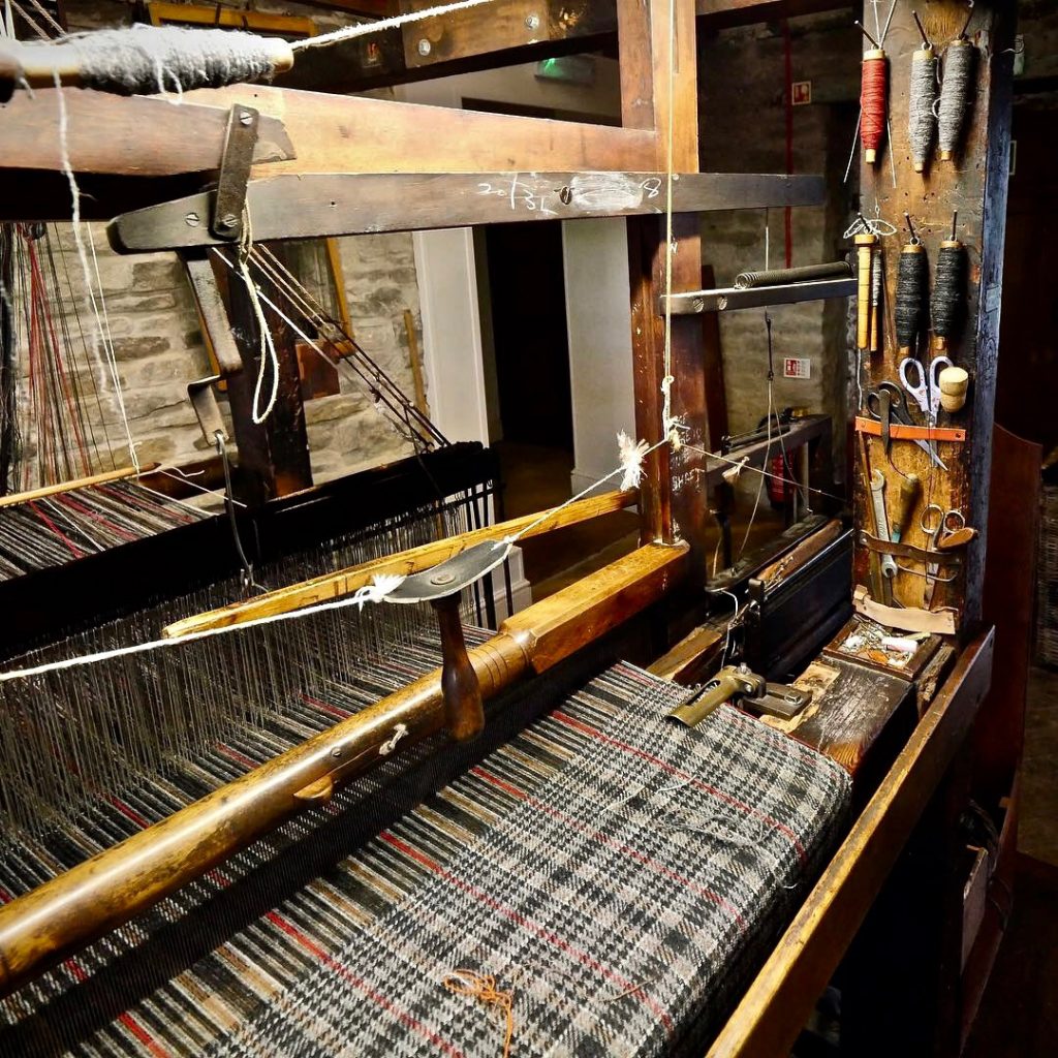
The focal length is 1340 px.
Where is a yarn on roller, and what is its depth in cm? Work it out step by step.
Location: (156, 59)
Opposite edges: (18, 59), (291, 57)
Apparent size = √((291 - 18)² + (59 - 57)²) = 273 px
Physical size ≈ 19.8 cm
Depth = focal length · physical size / apparent size = 1340 · 19.8 / 273 = 97.2 cm
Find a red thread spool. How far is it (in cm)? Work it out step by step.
Location: (873, 101)
Opposite edges: (870, 164), (875, 49)
Apparent size = √((875 - 870)² + (164 - 49)²) = 115 px
Physical size ≈ 14.4 cm
Depth = focal length · physical size / apparent size = 1340 · 14.4 / 115 = 167.8 cm
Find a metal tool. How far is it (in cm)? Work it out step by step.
Location: (881, 521)
Opposite edges: (876, 470), (890, 579)
Apparent size = √((890 - 876)² + (579 - 470)²) = 110 px
Physical size ≈ 15.0 cm
Depth = focal length · physical size / apparent size = 1340 · 15.0 / 110 = 182.7 cm
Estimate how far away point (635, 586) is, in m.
1.621
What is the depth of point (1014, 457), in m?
2.046
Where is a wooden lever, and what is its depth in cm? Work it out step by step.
Location: (457, 674)
Opposite edges: (445, 596), (467, 739)
Apparent size = √((467 - 445)² + (739 - 596)²) = 145 px
Physical size ≈ 13.6 cm
Depth = focal length · physical size / apparent size = 1340 · 13.6 / 145 = 125.7 cm
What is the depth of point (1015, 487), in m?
2.046
